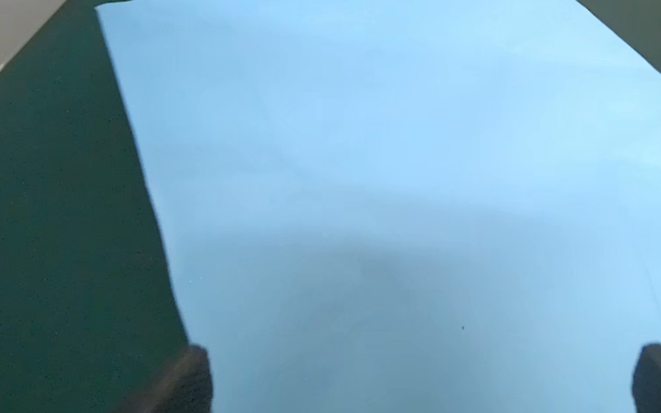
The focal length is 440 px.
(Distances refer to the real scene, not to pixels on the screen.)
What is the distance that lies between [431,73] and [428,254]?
98mm

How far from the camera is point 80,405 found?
19.4cm

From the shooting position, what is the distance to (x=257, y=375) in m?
0.187

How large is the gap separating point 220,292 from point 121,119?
10.7 centimetres

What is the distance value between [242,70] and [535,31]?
174 millimetres

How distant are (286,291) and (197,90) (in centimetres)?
11.7

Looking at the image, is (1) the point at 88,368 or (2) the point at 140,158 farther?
(2) the point at 140,158

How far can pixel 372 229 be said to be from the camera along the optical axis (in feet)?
0.663

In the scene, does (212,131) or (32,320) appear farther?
(212,131)

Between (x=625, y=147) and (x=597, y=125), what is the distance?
17 mm

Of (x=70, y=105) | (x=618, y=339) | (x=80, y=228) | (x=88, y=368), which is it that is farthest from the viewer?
(x=70, y=105)

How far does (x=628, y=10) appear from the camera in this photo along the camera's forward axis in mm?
238

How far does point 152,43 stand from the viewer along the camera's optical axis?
27.3 cm

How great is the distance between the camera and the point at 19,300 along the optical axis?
0.216 m

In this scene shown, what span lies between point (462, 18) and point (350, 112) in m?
0.096

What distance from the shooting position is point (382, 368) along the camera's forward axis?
17.9 centimetres

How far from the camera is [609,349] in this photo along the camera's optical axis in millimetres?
165

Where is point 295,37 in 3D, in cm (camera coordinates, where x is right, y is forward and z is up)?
(-2.0, 25.9, 9.4)

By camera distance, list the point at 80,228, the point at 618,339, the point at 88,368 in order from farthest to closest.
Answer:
the point at 80,228, the point at 88,368, the point at 618,339

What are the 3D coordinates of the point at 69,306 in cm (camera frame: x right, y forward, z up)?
(-10.0, 21.2, -3.4)

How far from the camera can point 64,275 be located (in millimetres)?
218

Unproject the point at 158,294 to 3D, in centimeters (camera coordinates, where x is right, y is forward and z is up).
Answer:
(-6.6, 20.7, -3.0)
